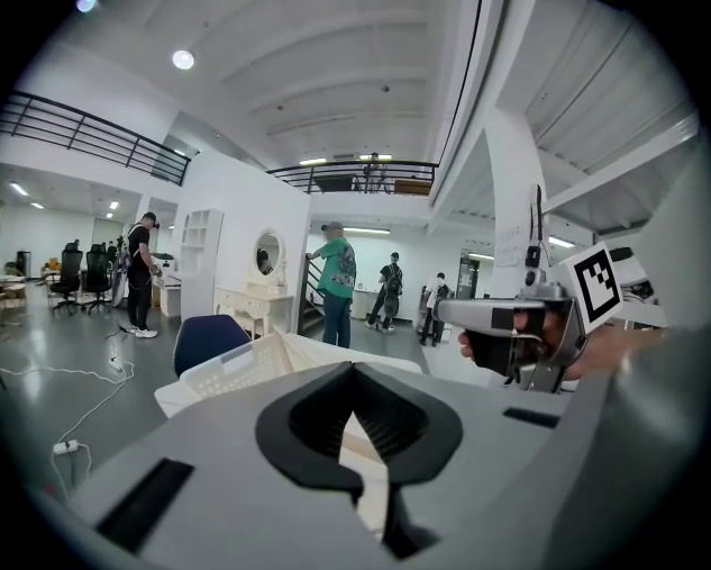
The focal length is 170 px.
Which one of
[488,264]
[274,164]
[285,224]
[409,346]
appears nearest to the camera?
[285,224]

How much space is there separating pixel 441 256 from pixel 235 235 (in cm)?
447.0

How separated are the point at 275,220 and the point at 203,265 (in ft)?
4.731

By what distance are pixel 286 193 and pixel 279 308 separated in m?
1.504

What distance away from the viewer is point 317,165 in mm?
3557

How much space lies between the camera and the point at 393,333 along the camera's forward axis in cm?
350.3

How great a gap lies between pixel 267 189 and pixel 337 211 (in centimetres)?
161.6

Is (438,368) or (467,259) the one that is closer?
(438,368)

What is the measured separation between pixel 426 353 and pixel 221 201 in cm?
435.6

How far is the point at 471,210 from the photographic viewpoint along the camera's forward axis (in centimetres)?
279.7

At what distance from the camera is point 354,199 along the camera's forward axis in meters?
3.308

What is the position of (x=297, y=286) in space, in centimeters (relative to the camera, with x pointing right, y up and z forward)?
(-72.9, -1.5, 204.5)

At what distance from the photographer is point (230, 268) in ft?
7.346

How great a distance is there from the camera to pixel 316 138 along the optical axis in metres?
4.916

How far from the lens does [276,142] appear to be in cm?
488.9

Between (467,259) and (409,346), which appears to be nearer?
(409,346)

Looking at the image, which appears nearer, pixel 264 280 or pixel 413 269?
pixel 264 280

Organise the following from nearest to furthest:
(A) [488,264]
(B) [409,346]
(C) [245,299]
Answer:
1. (C) [245,299]
2. (B) [409,346]
3. (A) [488,264]

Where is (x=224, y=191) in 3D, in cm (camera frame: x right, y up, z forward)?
(-223.2, 158.3, 221.3)

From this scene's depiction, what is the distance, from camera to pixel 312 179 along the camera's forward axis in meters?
3.658

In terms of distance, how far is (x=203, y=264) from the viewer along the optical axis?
2120mm

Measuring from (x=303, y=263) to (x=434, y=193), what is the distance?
2435mm

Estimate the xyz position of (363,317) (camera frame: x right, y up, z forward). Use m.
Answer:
(0.200, -0.831, 4.259)
